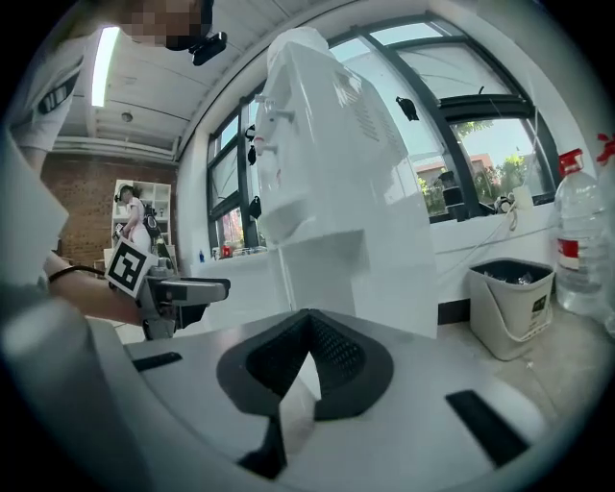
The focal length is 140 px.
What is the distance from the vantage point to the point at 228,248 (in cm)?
180.8

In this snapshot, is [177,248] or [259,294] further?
[177,248]

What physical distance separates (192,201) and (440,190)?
278.2cm

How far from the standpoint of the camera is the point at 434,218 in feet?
2.081

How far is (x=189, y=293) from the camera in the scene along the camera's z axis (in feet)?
0.482

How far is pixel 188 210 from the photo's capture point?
5.831 ft

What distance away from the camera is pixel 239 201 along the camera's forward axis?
145.9cm

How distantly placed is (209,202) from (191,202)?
28.0 centimetres

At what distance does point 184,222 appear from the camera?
1913mm

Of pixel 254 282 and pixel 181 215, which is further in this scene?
pixel 181 215

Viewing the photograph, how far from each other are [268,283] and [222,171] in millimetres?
2097

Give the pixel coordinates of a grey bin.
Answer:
[509,306]

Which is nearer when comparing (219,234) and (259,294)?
(259,294)

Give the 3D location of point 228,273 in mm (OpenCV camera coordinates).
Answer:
(-256, 100, 420)

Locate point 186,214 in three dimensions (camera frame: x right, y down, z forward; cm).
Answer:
(-189.6, -42.1, 184.5)

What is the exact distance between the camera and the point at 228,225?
1.837 m

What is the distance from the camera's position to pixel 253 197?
1.465 m

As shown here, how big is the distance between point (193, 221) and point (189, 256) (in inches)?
20.69
